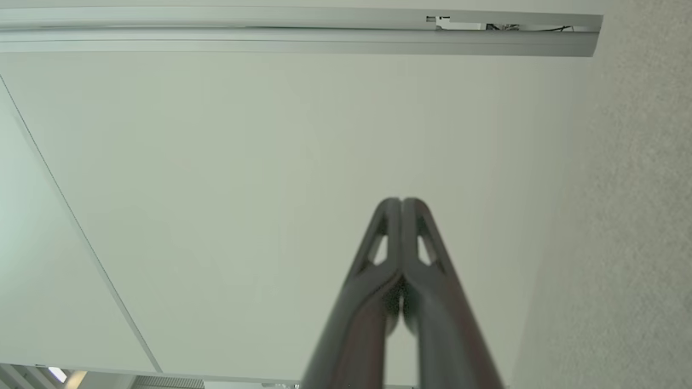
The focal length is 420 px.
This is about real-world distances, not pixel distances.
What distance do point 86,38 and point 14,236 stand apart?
0.555 m

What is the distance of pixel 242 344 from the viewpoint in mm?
1173

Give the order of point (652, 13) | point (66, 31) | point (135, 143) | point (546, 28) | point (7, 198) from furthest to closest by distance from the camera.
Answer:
point (7, 198), point (135, 143), point (66, 31), point (546, 28), point (652, 13)

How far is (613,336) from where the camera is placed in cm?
25.8

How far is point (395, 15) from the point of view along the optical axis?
622mm

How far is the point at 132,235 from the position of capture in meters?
0.977

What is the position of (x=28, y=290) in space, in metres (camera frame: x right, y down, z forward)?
(-0.784, 0.239, 1.137)

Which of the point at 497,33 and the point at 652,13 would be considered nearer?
the point at 652,13

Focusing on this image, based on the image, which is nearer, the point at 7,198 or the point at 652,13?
the point at 652,13

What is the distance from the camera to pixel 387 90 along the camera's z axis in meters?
0.695

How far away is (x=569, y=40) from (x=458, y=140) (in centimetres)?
23.7

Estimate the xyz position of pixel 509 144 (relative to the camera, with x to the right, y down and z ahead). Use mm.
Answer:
(289, -90, 709)

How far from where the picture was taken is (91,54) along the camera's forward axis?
739 millimetres

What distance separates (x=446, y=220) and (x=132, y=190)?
634 millimetres

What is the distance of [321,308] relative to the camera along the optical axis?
3.435 feet

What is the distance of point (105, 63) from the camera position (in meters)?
0.745

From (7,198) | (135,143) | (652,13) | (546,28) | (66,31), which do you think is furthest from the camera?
(7,198)

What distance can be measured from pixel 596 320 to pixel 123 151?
841 millimetres

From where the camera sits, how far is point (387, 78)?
68.2 centimetres

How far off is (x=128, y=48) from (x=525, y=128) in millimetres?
673

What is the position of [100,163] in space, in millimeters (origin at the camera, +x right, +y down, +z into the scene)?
(-469, -60, 872)

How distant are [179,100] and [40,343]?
95.0cm

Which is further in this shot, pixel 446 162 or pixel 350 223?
pixel 350 223
